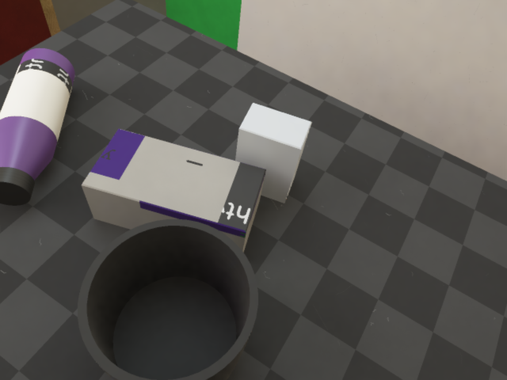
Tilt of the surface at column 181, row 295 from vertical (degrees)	90
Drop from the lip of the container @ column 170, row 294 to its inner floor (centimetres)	6.7
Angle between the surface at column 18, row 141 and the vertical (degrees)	66
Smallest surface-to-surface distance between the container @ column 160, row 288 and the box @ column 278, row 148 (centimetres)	8.4
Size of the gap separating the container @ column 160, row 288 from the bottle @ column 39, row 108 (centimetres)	10.0
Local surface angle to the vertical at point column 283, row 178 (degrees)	0
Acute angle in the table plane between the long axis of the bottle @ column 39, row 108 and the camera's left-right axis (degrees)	86
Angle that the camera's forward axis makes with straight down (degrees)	36
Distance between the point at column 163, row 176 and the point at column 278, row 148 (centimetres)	8.4
